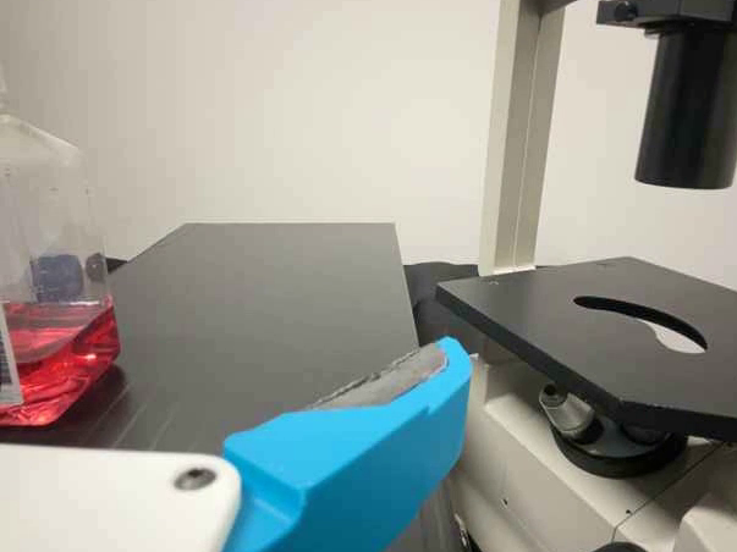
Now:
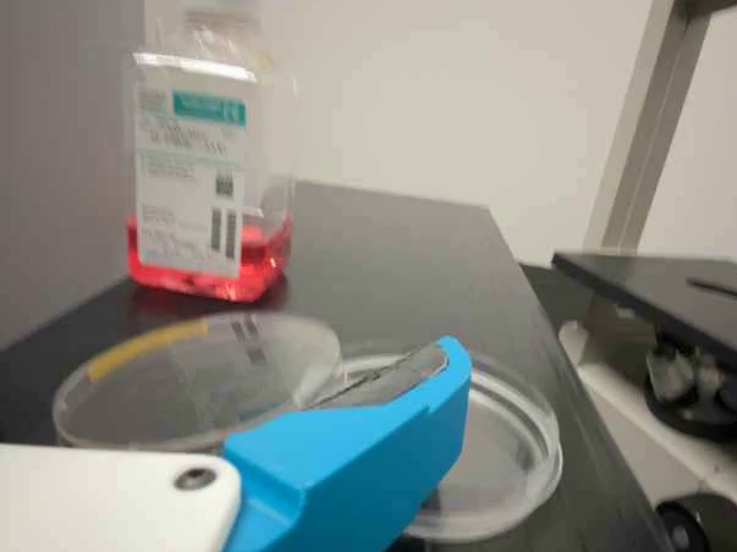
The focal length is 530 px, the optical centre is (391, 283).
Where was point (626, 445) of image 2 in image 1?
[538, 488]
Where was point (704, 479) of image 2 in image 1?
[616, 525]
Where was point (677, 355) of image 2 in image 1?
[568, 393]
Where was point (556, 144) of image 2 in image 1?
[466, 140]
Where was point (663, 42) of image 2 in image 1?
[518, 39]
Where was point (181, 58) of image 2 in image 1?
out of view
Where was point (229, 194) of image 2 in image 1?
out of view
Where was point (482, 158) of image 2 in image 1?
[393, 163]
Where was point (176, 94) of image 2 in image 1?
out of view
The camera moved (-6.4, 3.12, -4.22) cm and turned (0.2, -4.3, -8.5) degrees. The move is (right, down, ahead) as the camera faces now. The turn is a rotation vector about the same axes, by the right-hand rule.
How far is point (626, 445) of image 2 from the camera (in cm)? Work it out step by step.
Same point in image 1: (538, 488)
Lens distortion: small
With the camera's turn undone = (538, 488) rotated by (-0.2, 4.3, 8.5) degrees = (549, 518)
Disparity in x = 549 − 626 = -77 px
Pixels from centre = 549 − 391 = 158 px
Depth = (focal length × move right − pixels from centre × move ahead) ÷ disparity = (530 × (-6.4) − 158 × (-4.22)) ÷ (-77) = (-3392 − (-666.76)) ÷ (-77) = -2725.24 ÷ (-77) = 35.4 cm
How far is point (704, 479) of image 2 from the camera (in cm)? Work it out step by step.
Same point in image 1: (616, 525)
Lens distortion: small
With the camera's turn undone = (616, 525) rotated by (-0.2, 4.3, 8.5) degrees = (624, 570)
Disparity in y = 570 − 479 = 91 px
Pixels from centre = 570 − 283 = 287 px
Depth = (focal length × move down − pixels from centre × move ahead) ÷ disparity = (530 × 3.12 − 287 × (-4.22)) ÷ 91 = (1653.6 − (-1211.14)) ÷ 91 = 2864.74 ÷ 91 = 31.5 cm
